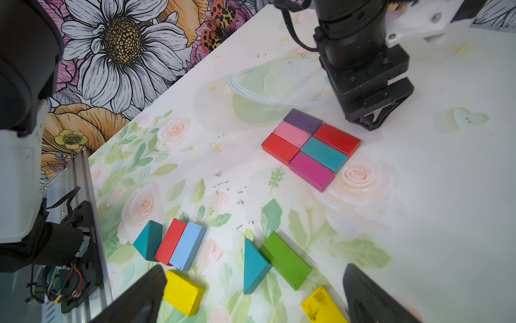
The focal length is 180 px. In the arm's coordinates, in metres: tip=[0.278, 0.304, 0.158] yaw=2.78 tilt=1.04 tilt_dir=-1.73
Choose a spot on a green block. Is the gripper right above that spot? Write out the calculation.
Green block: at (284, 260)
Going straight down, the gripper lands at: (292, 280)
Offset right in the picture ≈ -0.008 m
Offset up in the picture ≈ 0.018 m
Picture right, in the arm's axes = (cos(yaw), sin(yaw)) = (cos(2.78), sin(2.78)) = (-0.935, 0.354)
Picture up, in the arm's axes = (-sin(yaw), cos(yaw)) = (-0.354, -0.935)
Move = offset right × picture right + offset up × picture up = -0.008 × (-0.935, 0.354) + 0.018 × (-0.354, -0.935) = (0.001, -0.020) m
Goal = tip + move = (0.278, 0.304) + (0.001, -0.020) = (0.279, 0.284) m
Distance to move = √(0.001² + (-0.020)²) = 0.02002 m
Lined up (within 0.02 m)? 0.02002 ≥ 0.02, so no
